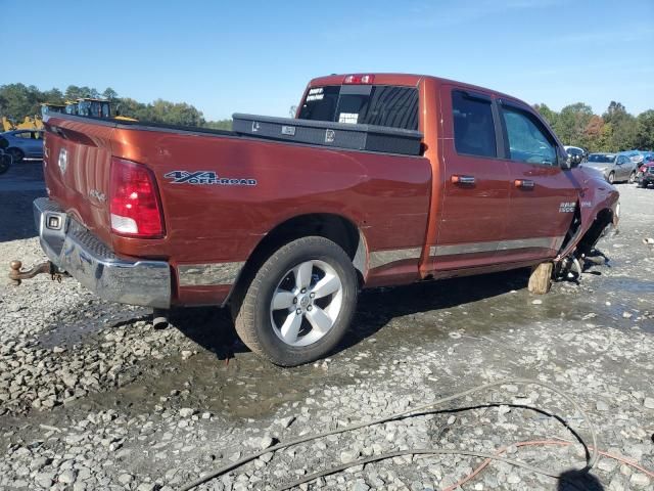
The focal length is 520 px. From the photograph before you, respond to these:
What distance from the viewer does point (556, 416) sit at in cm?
317

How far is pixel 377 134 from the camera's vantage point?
3703 mm

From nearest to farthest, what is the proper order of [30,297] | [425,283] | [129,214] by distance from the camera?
[129,214]
[30,297]
[425,283]

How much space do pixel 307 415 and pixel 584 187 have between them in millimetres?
4251

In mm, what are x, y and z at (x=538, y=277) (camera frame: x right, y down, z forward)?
(2344, 357, 5797)

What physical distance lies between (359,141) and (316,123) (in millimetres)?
481

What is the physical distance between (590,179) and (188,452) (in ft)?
17.0

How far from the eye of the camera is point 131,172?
271cm

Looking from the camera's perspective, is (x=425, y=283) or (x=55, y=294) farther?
(x=425, y=283)

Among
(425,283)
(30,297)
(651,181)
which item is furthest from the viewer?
(651,181)

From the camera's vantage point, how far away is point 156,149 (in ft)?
8.95

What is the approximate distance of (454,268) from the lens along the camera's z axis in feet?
14.7

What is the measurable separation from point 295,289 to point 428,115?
1.78 metres

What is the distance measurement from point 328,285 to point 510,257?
2.28m

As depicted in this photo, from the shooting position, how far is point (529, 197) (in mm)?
4926

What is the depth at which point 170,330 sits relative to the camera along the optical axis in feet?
13.4

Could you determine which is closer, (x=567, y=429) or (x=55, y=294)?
(x=567, y=429)

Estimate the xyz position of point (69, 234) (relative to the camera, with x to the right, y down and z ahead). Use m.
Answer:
(-1.66, -0.07, 3.38)

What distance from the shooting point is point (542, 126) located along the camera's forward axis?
5.28m

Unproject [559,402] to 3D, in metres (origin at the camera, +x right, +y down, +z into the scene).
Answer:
(1.49, 1.00, 3.34)

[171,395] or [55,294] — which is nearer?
[171,395]

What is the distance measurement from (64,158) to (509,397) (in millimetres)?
3346

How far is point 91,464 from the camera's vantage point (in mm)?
2506
